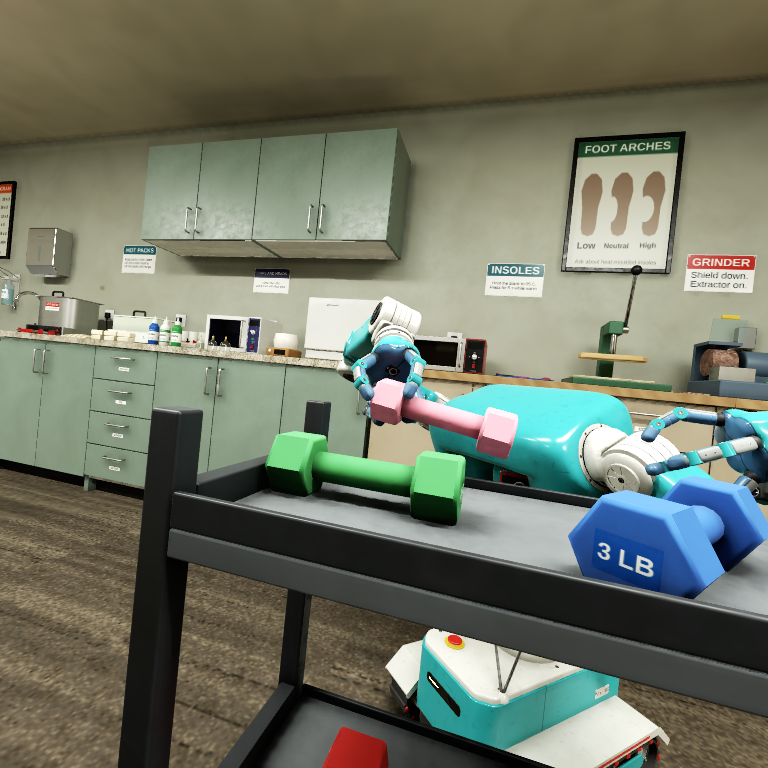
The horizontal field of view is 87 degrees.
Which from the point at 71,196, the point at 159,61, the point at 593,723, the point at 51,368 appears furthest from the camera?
the point at 71,196

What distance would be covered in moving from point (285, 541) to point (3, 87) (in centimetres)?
386.0

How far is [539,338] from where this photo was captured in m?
2.164

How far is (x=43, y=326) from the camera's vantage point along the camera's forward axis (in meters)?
2.587

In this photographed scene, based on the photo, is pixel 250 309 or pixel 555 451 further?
pixel 250 309

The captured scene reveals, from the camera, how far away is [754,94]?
192.1 centimetres

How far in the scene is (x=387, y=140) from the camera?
81.99 inches

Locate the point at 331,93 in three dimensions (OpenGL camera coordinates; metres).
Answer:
(-0.301, 1.668, -2.317)

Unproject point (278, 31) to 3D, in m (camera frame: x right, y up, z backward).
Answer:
(-0.504, 1.685, -1.929)

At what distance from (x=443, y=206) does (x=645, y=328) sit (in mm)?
1256

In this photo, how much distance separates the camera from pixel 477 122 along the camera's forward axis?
89.56 inches

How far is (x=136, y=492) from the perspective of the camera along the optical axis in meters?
2.347

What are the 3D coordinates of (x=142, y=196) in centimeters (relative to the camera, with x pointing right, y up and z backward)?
(-174.6, 135.6, -291.9)

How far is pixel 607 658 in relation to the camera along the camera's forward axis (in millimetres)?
200

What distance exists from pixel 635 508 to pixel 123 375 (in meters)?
2.639

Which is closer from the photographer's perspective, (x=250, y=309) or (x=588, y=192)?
(x=588, y=192)

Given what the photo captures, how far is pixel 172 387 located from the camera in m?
2.205

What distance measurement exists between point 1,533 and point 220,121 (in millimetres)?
2643

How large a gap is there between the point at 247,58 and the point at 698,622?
2789mm

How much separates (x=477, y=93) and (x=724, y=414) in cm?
236.8

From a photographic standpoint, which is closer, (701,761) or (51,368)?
(701,761)

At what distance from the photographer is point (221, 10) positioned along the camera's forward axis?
6.057 ft

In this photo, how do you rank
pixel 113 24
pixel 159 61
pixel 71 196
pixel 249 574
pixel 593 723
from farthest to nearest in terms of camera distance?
pixel 71 196
pixel 159 61
pixel 113 24
pixel 593 723
pixel 249 574
